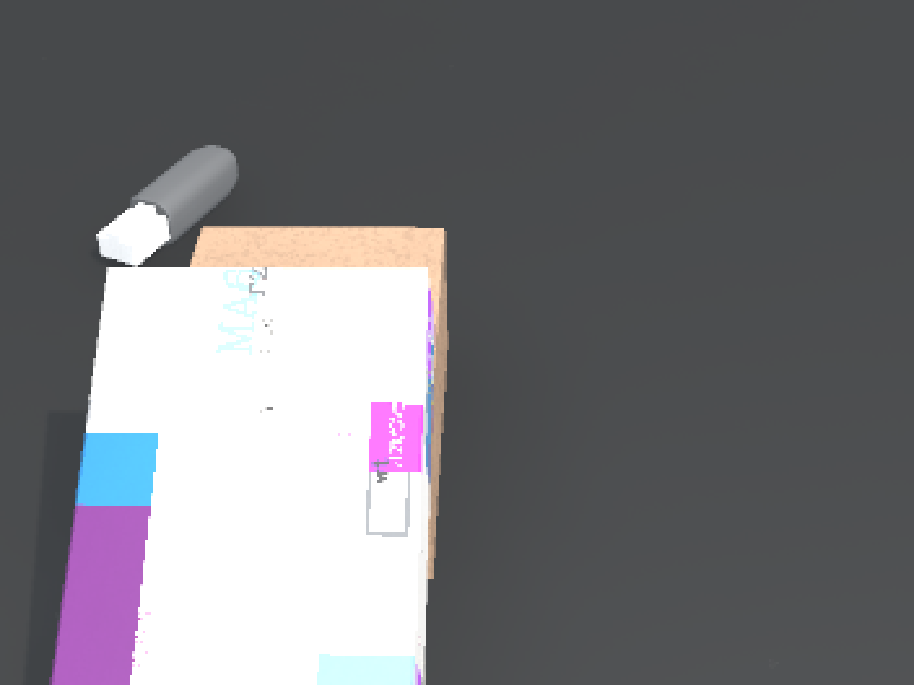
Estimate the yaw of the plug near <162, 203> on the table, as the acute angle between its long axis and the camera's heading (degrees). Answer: 27
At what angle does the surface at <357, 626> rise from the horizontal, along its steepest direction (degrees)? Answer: 29
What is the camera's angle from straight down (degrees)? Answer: 52
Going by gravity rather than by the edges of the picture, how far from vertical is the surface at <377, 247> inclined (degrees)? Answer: 90
